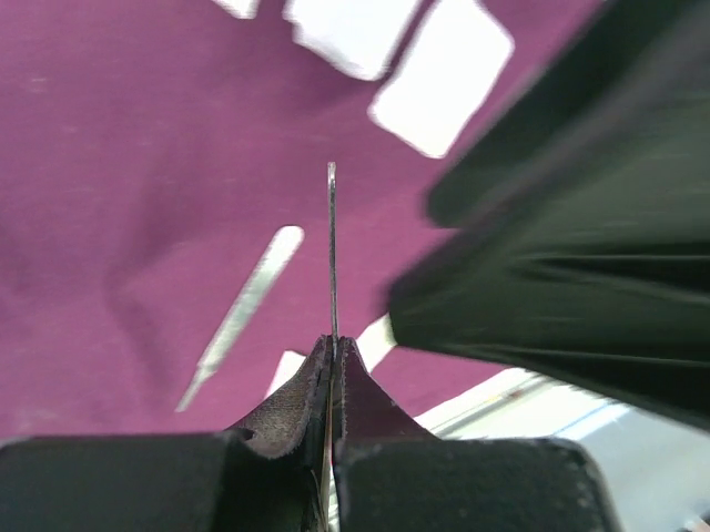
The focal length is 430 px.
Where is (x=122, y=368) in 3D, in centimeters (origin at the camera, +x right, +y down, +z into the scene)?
(-12.2, 5.0, 21.7)

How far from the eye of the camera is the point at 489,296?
8.1 cm

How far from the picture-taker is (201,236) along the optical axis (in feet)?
0.661

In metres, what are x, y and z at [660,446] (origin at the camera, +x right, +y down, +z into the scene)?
(0.361, 0.214, 0.518)

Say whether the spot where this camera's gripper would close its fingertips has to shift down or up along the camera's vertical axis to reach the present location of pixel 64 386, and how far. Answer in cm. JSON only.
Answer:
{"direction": "down", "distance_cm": 3.3}

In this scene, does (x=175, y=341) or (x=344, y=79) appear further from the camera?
(x=175, y=341)

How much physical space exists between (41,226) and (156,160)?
2.12 inches

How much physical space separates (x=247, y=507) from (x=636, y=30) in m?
0.124

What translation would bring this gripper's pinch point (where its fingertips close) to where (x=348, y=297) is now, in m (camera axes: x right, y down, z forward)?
(0.001, -0.008, 0.100)

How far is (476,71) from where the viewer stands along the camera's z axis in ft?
0.689

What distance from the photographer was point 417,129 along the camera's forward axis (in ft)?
0.697

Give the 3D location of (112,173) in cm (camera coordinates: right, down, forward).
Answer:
(-10.3, -4.0, 17.6)

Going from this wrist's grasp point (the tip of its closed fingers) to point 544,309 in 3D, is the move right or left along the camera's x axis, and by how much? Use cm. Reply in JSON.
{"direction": "right", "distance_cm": 4.2}

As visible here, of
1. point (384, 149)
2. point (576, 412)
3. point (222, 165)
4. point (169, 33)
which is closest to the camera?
point (169, 33)

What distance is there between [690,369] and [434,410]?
0.274 metres

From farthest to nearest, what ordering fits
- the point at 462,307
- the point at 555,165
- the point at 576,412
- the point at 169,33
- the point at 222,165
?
1. the point at 576,412
2. the point at 222,165
3. the point at 169,33
4. the point at 462,307
5. the point at 555,165

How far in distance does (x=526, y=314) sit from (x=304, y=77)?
0.491ft

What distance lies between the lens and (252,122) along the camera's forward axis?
187mm

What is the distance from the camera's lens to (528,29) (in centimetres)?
21.3

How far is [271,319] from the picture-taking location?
0.236 m

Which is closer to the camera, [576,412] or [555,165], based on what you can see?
[555,165]

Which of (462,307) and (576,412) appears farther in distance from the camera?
(576,412)

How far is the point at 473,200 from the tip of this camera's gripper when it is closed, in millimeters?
64

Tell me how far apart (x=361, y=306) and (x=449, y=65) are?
135 millimetres

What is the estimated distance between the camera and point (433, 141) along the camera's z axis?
0.220m

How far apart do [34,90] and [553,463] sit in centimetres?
19.8

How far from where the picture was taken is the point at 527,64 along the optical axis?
221 millimetres
